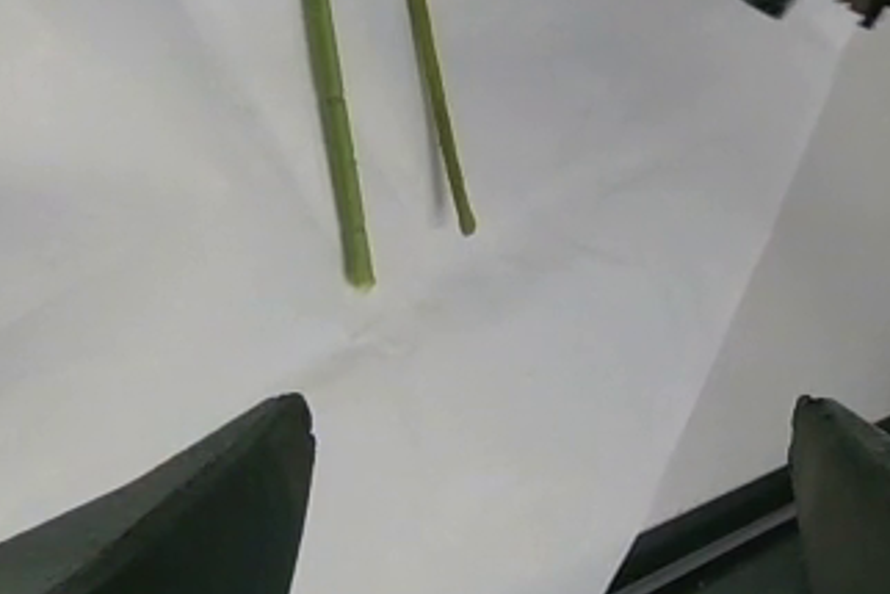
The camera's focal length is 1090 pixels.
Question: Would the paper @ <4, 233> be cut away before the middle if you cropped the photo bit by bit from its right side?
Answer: No

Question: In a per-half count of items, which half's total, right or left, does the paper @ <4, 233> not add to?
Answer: Right

